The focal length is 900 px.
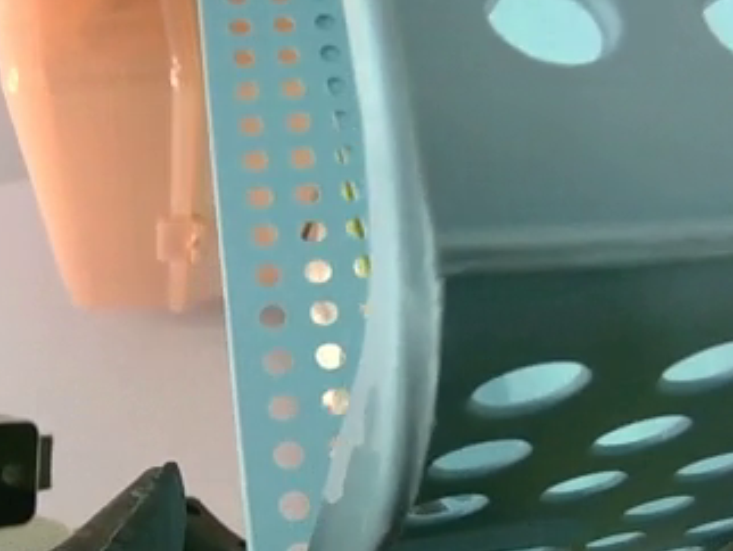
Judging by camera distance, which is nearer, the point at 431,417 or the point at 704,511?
the point at 431,417

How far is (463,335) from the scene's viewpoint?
0.200 ft

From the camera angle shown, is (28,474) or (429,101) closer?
(429,101)

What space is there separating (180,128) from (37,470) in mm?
256

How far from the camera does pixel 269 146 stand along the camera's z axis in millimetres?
254

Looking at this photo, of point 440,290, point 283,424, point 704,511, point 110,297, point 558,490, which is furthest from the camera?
point 110,297

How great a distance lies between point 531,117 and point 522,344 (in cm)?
1.6

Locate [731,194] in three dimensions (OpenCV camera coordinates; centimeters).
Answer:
(2.5, -0.5, 6.4)

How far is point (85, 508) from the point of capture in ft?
2.68

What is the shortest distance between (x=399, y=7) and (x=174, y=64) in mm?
469

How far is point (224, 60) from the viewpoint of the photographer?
0.26 m

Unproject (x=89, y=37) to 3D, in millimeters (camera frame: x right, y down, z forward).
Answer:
(-154, -131, 506)

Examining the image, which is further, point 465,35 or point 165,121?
point 165,121

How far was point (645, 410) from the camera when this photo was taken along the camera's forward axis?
3.17 inches

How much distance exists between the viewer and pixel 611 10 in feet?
0.23

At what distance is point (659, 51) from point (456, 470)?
0.127 ft

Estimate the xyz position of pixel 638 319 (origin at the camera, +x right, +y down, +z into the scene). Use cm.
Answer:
(2.0, 0.3, 6.6)

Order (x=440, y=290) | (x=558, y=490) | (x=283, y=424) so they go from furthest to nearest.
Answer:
(x=283, y=424) → (x=558, y=490) → (x=440, y=290)

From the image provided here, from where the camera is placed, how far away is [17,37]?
1.655ft

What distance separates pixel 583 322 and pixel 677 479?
4.7cm

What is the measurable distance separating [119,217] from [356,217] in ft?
1.45

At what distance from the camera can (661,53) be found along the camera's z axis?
0.07 meters

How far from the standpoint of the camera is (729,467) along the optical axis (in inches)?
4.04
